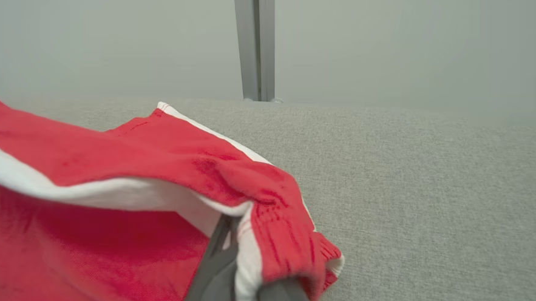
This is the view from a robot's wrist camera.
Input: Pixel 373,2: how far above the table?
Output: Its height is 0.040 meters.
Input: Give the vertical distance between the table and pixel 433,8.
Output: Its height is 0.028 meters.
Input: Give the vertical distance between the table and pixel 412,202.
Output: Its height is 0.000 meters.
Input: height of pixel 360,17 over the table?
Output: It's 0.015 meters up.
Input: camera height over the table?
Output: The camera is at 0.179 meters.
